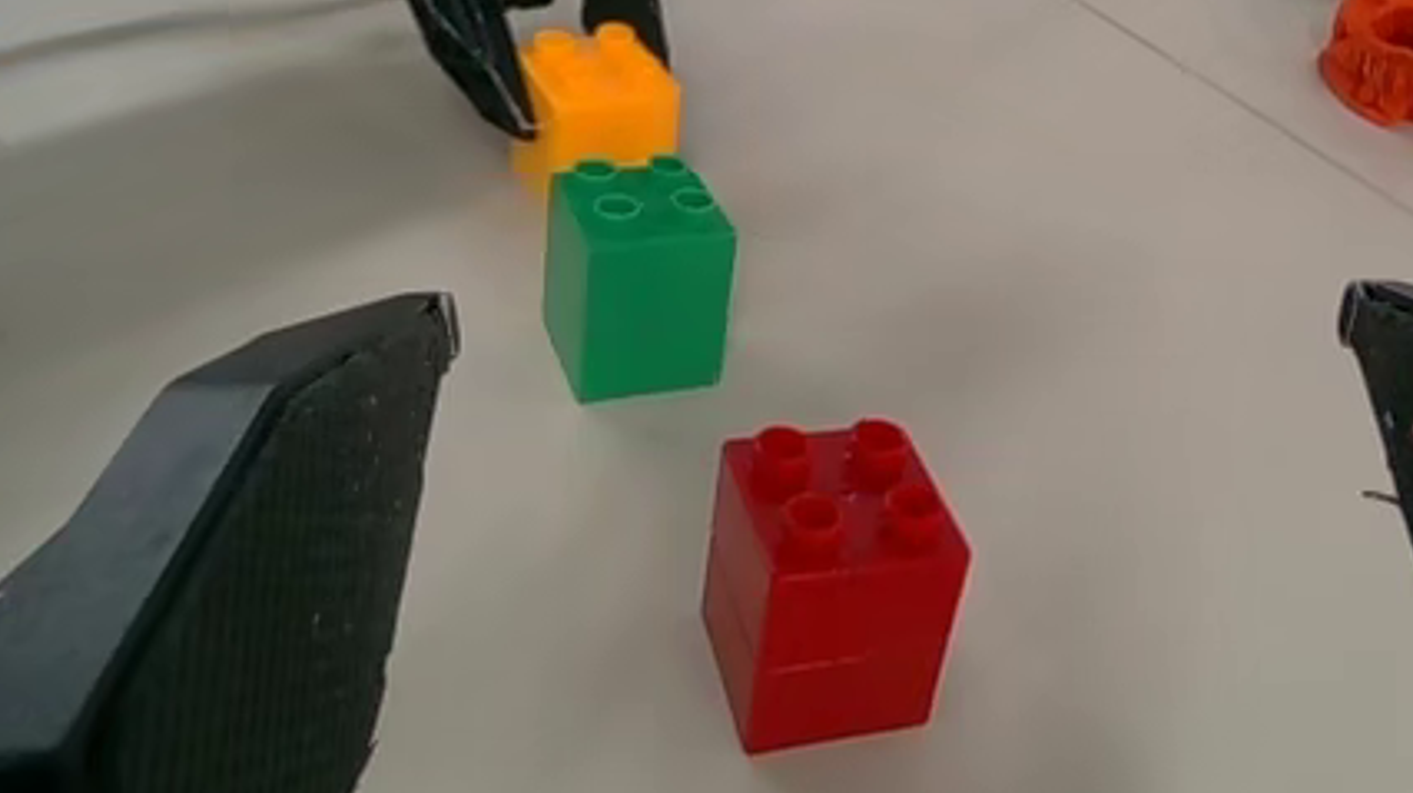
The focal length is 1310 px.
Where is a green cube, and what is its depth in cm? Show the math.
Pixel: (641, 240)
Opposite edges: (640, 167), (640, 393)
Span in the image = 393 - 167 = 226 px
Real span ≈ 4.8 cm
Depth = focal length * real span / span in the image = 1310 * 4.8 / 226 = 27.8 cm
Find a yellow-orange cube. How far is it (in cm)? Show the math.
Pixel: (605, 91)
Opposite edges: (535, 106), (678, 106)
Span in the image = 678 - 535 = 143 px
Real span ≈ 3.4 cm
Depth = focal length * real span / span in the image = 1310 * 3.4 / 143 = 31.1 cm
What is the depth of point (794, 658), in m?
0.194
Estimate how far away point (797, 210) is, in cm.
35.5
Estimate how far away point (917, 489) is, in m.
0.200
